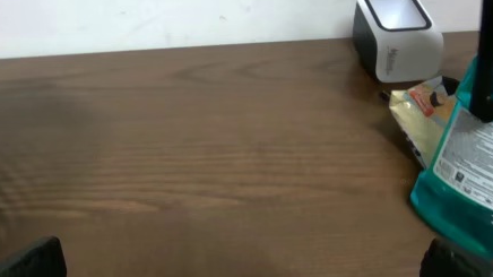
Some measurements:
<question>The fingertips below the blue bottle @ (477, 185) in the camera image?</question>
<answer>yes</answer>
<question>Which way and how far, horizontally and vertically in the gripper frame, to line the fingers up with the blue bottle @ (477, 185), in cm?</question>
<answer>right by 16.4 cm / down by 7.4 cm</answer>
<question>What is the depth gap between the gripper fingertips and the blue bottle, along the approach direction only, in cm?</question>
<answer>approximately 13.8 cm</answer>
